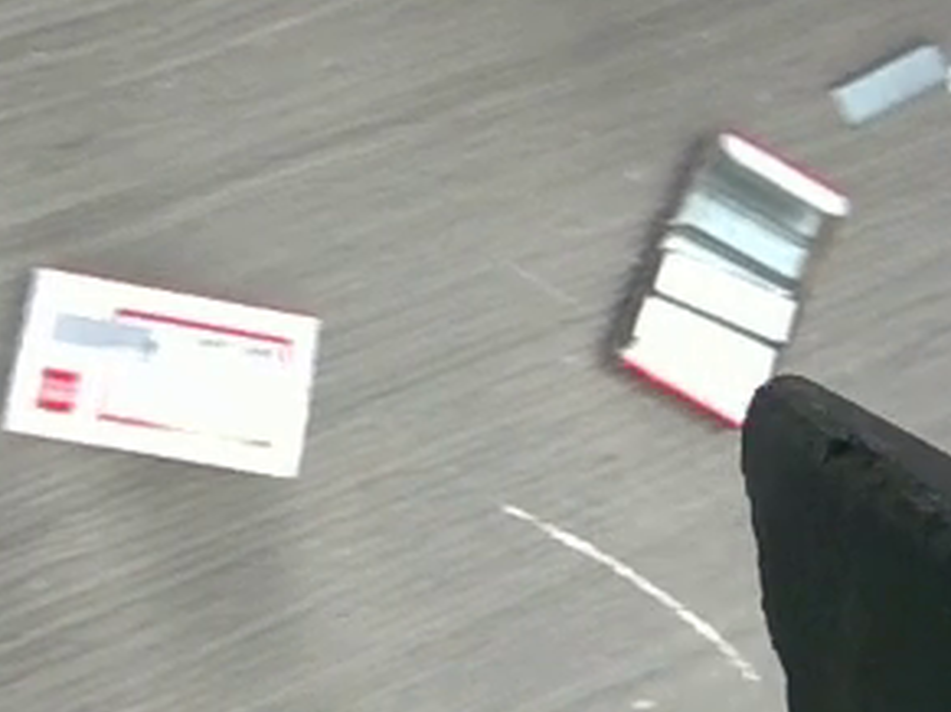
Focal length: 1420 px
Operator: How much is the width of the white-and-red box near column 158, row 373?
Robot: 3.8 cm
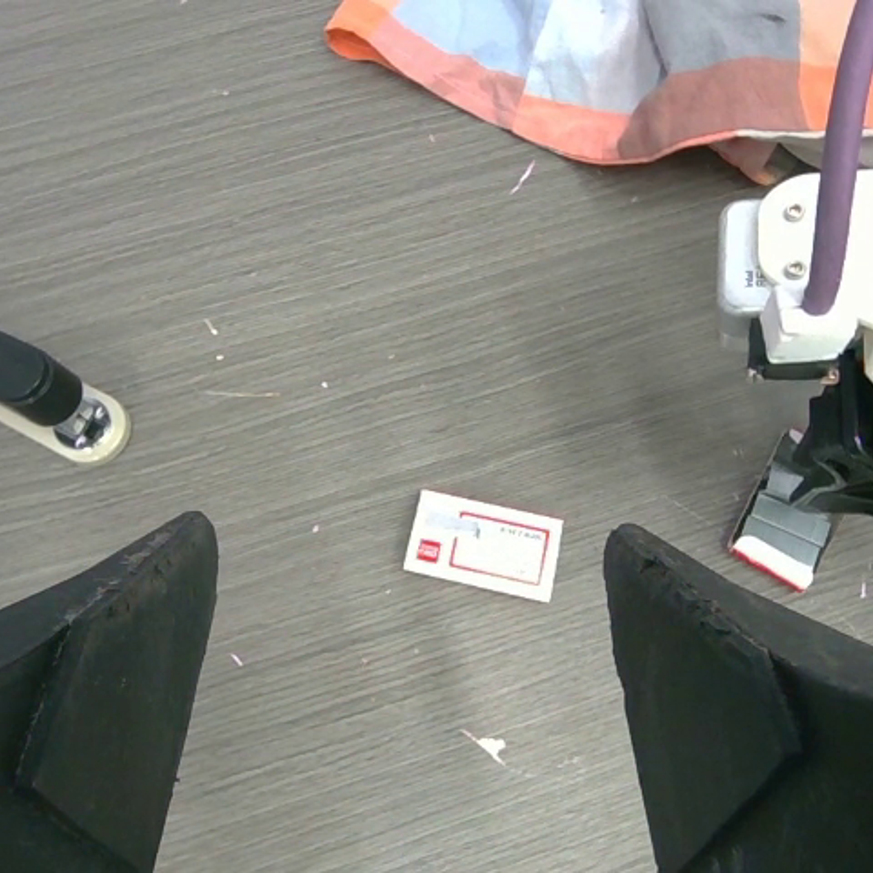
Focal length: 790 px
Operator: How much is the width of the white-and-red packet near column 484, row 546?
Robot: 3.8 cm
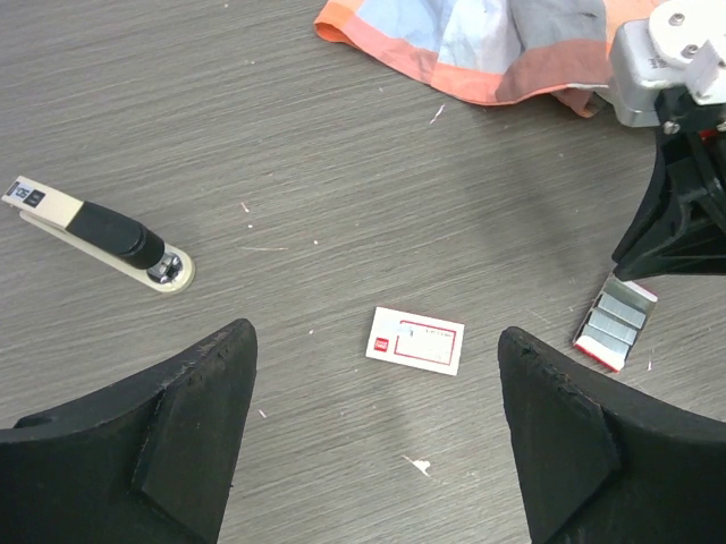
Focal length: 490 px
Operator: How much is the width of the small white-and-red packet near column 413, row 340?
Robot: 3.8 cm
